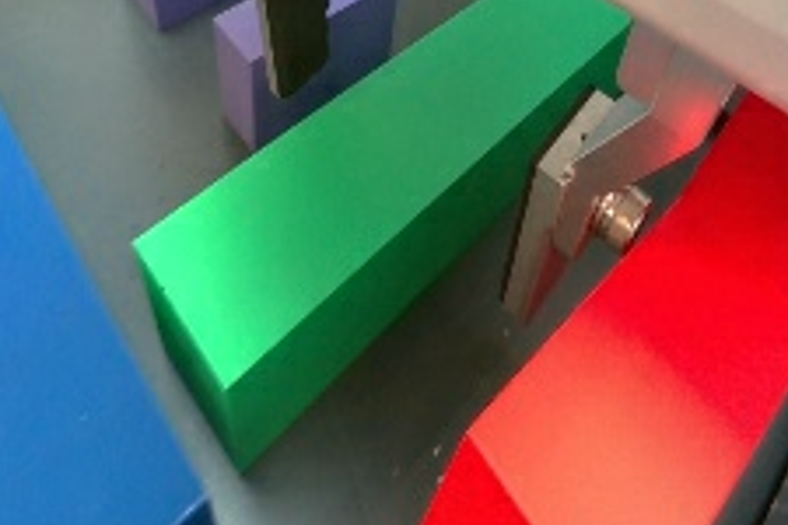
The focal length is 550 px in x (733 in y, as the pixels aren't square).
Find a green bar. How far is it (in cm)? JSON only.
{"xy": [274, 278], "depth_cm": 12.5}
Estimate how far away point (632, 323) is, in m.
0.093
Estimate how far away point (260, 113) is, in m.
0.181
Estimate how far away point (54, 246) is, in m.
0.121
